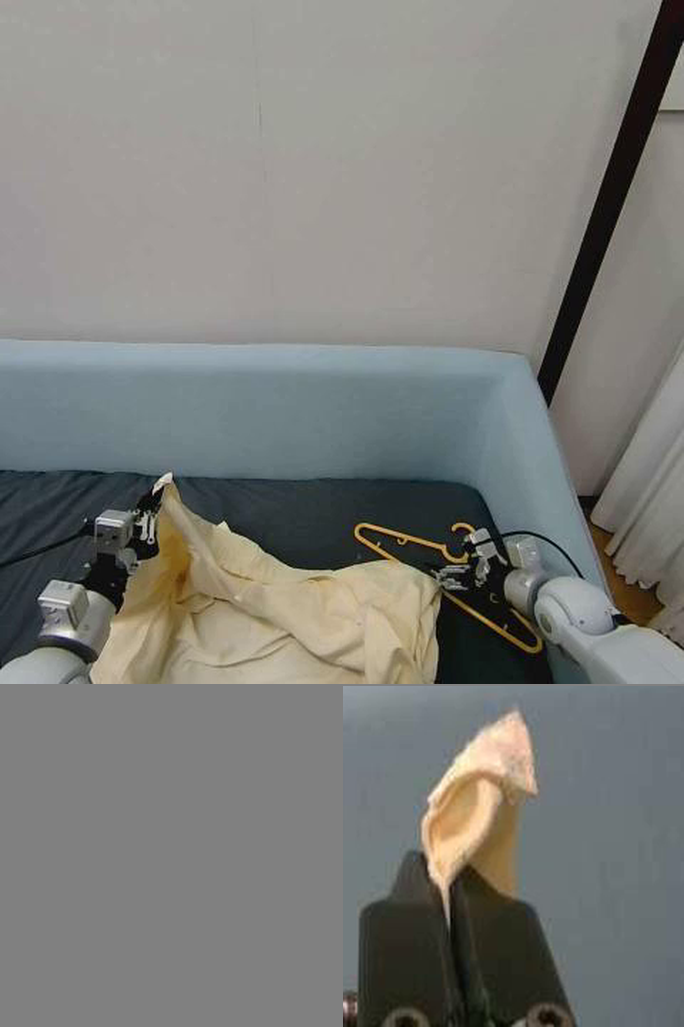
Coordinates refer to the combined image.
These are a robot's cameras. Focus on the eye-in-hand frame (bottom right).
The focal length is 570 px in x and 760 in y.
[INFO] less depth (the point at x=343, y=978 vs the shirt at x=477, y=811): The shirt at x=477, y=811
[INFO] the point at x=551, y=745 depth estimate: 56.2 centimetres
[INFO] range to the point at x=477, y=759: 12.0 centimetres
